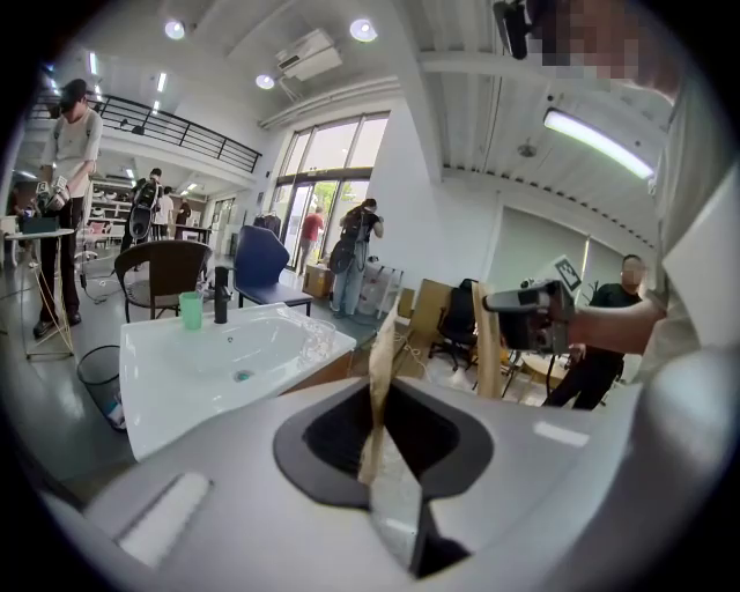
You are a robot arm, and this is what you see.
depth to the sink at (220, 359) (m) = 0.4
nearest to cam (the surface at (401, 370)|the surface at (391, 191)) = surface at (401, 370)
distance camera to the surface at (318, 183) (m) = 3.9
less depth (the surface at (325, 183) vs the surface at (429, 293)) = surface at (429, 293)
